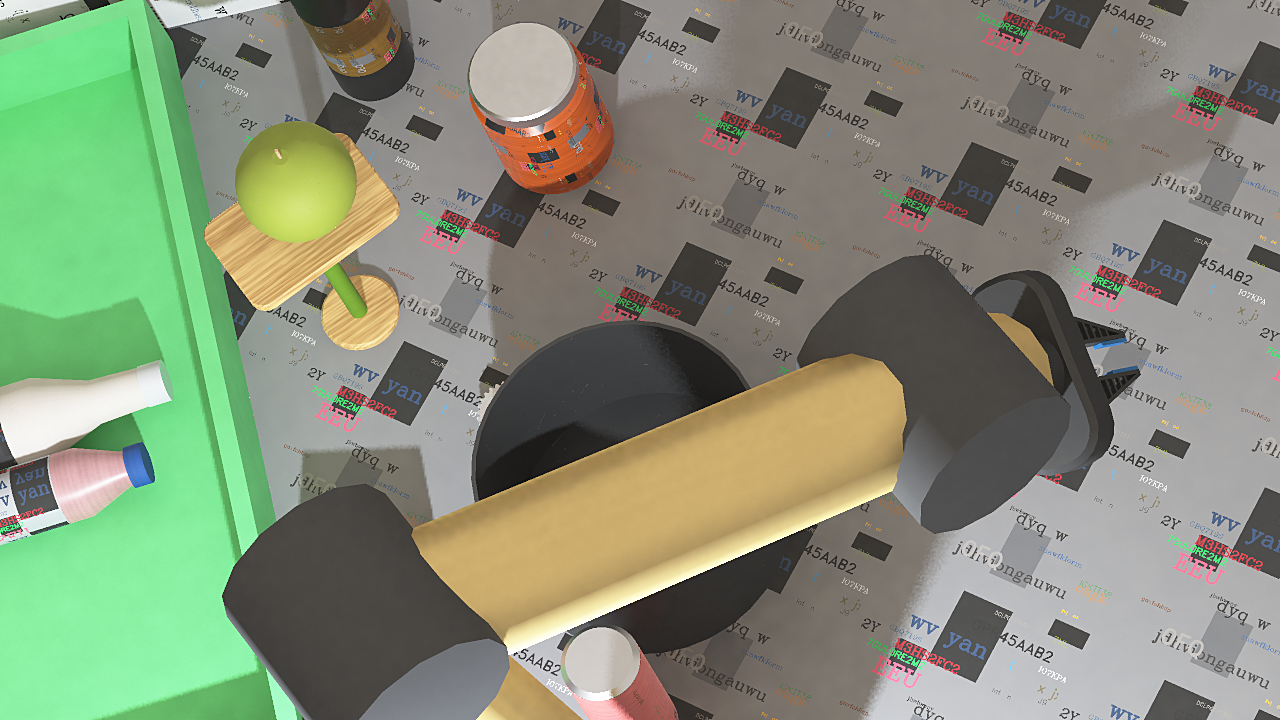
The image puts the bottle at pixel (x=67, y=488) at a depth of three hundred nine centimetres.
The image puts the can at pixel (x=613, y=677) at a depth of two hundred eighty-six centimetres.
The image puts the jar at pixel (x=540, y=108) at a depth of three hundred five centimetres.
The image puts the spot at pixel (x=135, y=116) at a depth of three hundred twenty-five centimetres.
